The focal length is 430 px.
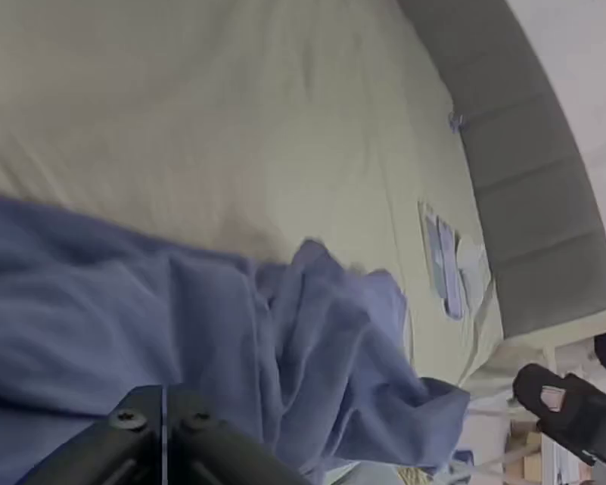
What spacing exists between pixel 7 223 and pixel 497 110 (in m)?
1.108

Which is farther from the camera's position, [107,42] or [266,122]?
[266,122]

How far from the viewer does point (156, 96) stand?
27.6 cm

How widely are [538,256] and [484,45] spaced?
1.778 ft

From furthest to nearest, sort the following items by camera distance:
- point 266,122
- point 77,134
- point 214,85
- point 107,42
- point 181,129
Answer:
1. point 266,122
2. point 214,85
3. point 181,129
4. point 107,42
5. point 77,134

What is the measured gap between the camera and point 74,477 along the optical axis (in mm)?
64

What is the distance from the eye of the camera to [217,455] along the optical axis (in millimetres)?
79

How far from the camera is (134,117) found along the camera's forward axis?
9.89 inches

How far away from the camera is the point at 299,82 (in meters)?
0.523

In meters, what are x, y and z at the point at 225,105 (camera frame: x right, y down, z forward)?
(-0.064, -0.119, 0.356)

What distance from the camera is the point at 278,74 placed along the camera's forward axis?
0.477 meters

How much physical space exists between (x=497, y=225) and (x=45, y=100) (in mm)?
1015

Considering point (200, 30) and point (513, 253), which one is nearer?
point (200, 30)

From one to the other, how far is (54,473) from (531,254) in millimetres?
1073

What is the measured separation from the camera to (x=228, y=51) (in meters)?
0.394

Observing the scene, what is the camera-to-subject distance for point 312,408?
0.264 meters

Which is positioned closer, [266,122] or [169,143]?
[169,143]

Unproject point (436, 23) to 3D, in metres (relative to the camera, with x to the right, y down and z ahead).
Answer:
(0.408, -0.583, 1.086)

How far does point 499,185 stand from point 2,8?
1057 millimetres

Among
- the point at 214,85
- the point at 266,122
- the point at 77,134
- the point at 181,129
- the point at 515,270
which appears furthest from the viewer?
the point at 515,270

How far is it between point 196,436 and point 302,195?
36.2 cm

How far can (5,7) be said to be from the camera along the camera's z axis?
0.581 feet

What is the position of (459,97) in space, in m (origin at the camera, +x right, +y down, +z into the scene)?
(0.426, -0.358, 1.059)
